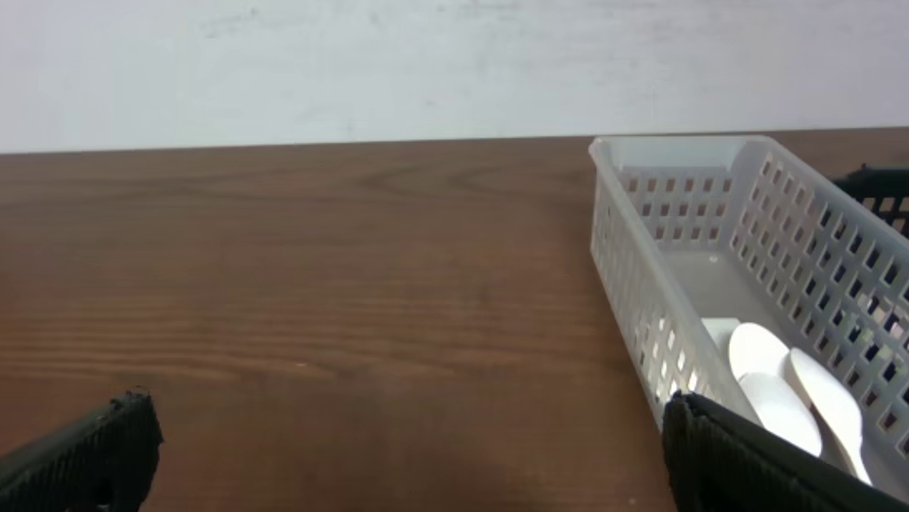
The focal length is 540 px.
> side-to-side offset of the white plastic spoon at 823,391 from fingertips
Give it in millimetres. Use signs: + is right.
216
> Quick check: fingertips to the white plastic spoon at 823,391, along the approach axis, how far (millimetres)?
141
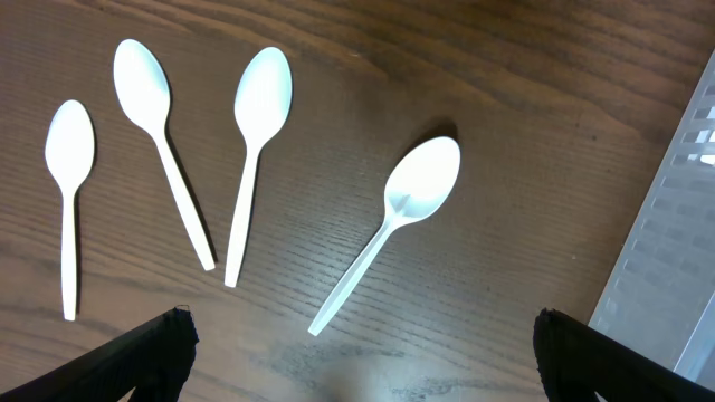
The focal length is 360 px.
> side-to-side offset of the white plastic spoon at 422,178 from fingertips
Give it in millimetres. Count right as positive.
39
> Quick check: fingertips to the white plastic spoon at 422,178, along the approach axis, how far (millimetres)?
141
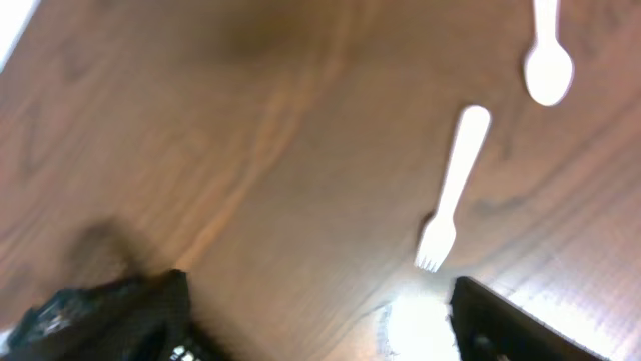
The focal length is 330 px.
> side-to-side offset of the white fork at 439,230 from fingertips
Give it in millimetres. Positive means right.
114
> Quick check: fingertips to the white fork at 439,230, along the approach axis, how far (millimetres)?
189
